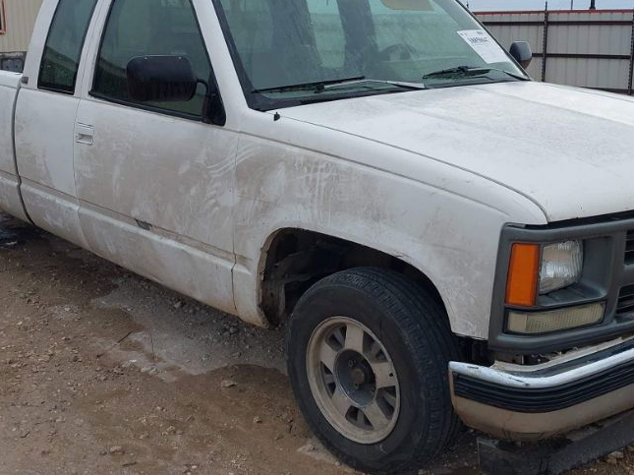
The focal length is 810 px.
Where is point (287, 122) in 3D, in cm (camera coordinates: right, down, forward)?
(-12, -46, 323)

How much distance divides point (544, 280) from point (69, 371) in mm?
2701

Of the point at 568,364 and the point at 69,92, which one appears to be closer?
the point at 568,364

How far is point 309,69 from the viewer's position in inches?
143

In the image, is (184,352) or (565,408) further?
(184,352)

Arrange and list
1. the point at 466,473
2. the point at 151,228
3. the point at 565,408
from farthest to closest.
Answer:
the point at 151,228 > the point at 466,473 > the point at 565,408

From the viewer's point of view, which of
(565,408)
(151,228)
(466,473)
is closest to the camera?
(565,408)

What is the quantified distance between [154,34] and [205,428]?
6.26ft

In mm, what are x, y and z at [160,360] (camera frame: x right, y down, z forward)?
(-828, 651, 4389)

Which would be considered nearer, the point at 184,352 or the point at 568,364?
the point at 568,364

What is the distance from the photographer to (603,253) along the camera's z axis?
8.48 feet

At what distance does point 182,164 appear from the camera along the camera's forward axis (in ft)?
12.1

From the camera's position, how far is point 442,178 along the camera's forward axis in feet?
8.69

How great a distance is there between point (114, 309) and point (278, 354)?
1.26m

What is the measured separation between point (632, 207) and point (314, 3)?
1.95 m

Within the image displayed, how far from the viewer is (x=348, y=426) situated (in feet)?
10.7

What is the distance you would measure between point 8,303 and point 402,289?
129 inches

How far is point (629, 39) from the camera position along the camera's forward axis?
66.2ft

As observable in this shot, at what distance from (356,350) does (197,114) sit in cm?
129

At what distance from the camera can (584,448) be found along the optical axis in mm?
2785

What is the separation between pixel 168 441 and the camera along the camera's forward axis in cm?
358

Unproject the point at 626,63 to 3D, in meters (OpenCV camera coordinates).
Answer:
(7.92, -4.45, 20.37)

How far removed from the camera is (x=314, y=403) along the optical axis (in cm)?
336
